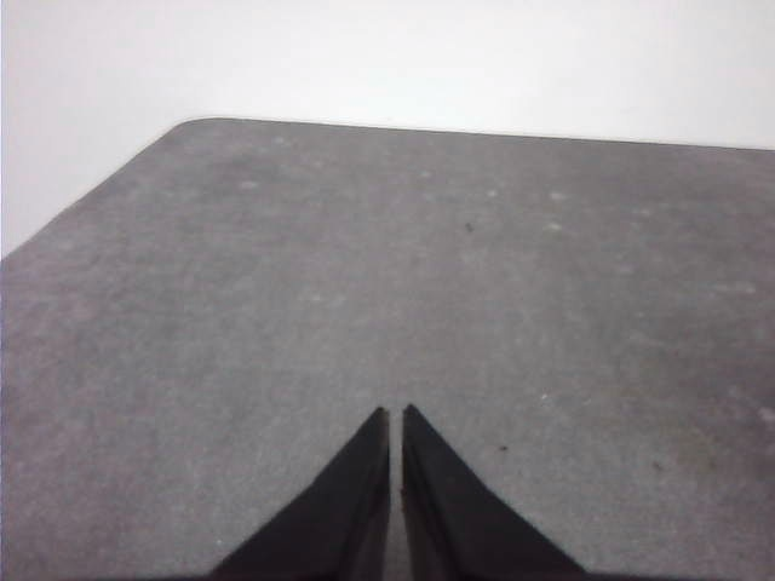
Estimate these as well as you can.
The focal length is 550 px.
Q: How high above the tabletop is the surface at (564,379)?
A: approx. 0.000 m
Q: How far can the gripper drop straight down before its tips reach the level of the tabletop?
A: approx. 0.119 m
